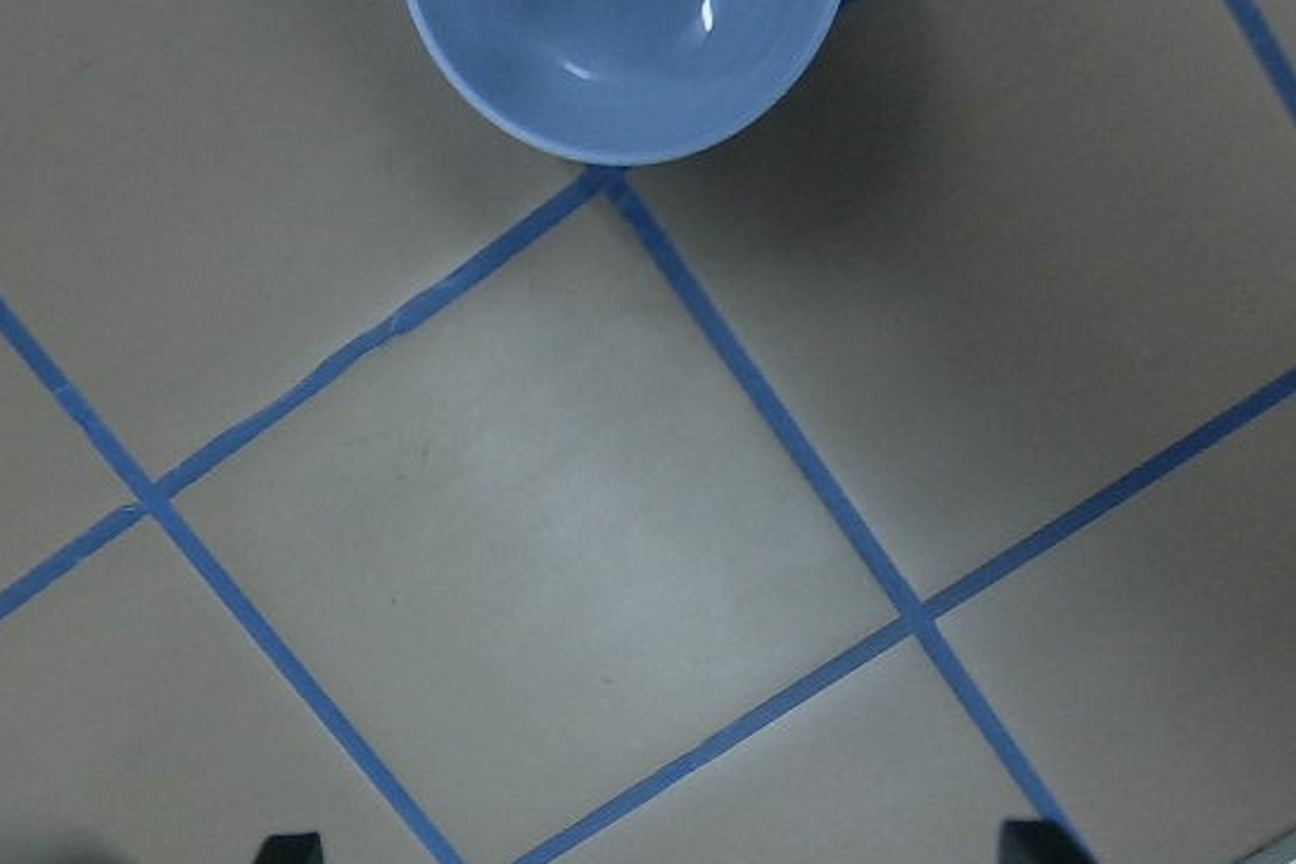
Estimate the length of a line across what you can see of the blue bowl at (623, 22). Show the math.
Physical size ≈ 13.8 cm
Edges: (416, 22), (829, 22)
Size in the image = 829 − 416 = 413 px
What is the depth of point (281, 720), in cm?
49.8
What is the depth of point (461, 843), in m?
0.511
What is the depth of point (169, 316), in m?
0.460
